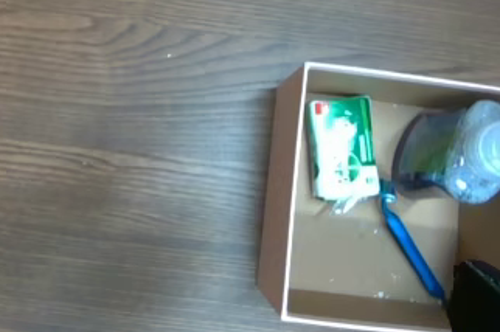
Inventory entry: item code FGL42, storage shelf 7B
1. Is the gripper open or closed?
It isn't possible to tell, because only a dark part that may be the gripper shows at the lower right edge.
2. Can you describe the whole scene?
A beige or light brown box sits on a wood-grain surface, toward the right side of the view. It holds a green and white packet, a clear container with a dark lower part, and a blue object with a long handle that looks like a razor. A dark shape shows at the lower right edge.
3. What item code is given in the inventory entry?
FGL42
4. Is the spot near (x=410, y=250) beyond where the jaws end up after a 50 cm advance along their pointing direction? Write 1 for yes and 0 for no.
0
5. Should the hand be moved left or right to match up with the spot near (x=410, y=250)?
Right.
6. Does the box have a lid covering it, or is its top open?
The top of the box is open, with no lid on it.
